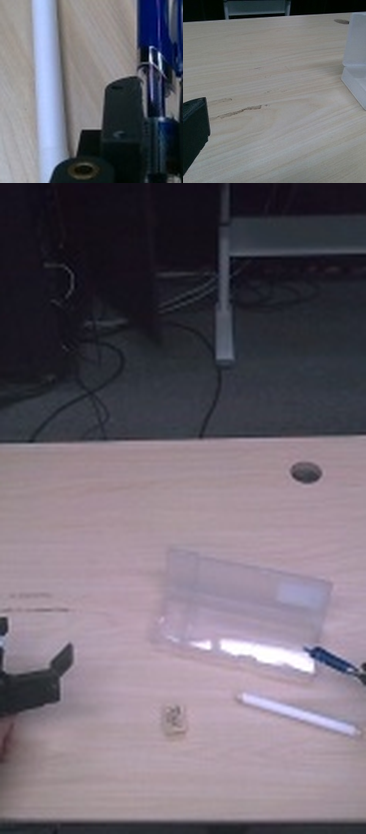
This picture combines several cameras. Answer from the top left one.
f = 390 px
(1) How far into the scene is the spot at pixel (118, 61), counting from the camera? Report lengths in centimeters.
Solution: 19.3 centimeters.
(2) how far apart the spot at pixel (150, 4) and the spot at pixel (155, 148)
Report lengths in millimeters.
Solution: 42 millimeters.
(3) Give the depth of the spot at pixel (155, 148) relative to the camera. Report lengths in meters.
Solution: 0.093 meters.
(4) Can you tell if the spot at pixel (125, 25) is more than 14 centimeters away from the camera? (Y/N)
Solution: Y.
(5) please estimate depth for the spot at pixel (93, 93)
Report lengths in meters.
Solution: 0.186 meters.
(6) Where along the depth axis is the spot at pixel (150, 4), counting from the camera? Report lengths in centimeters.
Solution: 10.9 centimeters.
